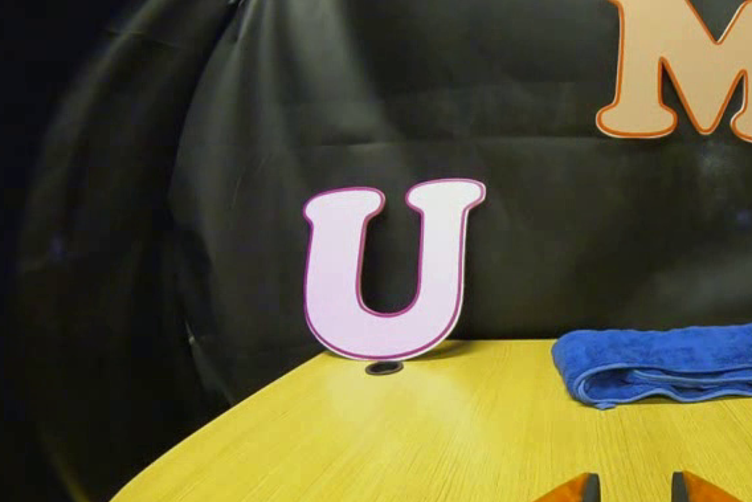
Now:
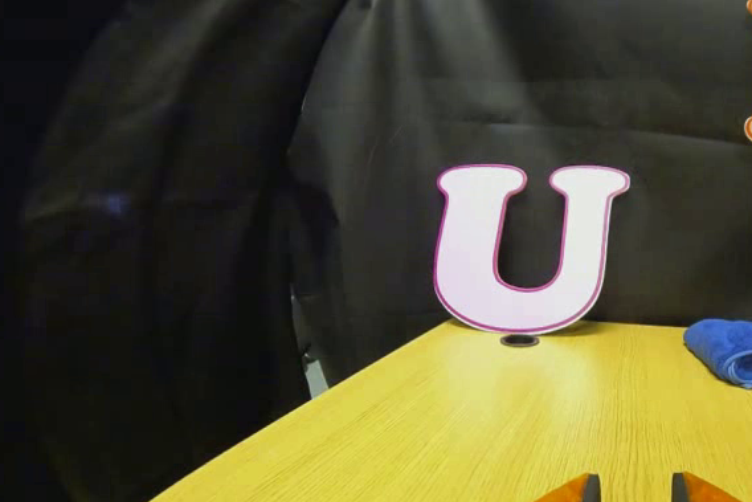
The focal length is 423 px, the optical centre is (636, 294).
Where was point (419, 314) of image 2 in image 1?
[294, 347]
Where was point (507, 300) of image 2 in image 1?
[372, 326]
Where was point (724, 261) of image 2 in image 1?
[593, 266]
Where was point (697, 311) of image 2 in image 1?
[572, 321]
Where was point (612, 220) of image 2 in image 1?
[469, 234]
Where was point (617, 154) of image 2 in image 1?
[472, 163]
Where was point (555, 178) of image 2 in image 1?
[411, 195]
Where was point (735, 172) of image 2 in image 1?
[596, 169]
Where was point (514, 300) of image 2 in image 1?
[378, 325]
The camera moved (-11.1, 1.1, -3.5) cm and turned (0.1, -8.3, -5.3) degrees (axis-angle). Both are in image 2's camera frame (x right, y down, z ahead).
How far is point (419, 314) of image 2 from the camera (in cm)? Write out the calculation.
In image 1: (294, 347)
Lens distortion: too large to triangulate
Depth ≈ 62.2 cm
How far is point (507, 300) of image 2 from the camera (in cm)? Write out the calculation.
In image 1: (372, 326)
Lens distortion: too large to triangulate
Depth ≈ 61.4 cm
